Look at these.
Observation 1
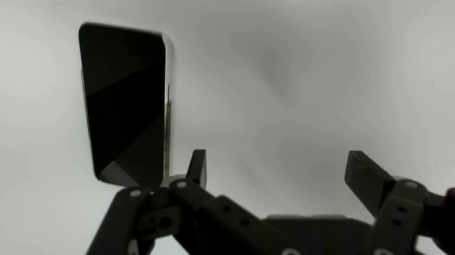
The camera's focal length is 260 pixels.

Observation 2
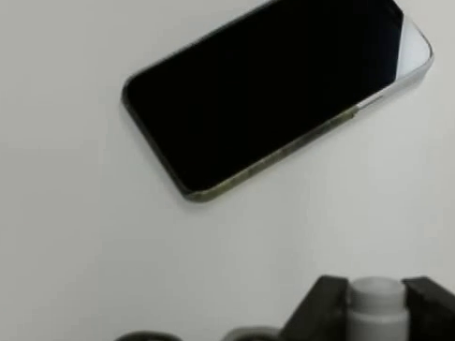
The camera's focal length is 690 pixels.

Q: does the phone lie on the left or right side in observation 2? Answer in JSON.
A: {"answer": "right"}
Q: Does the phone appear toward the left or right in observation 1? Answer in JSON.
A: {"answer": "left"}
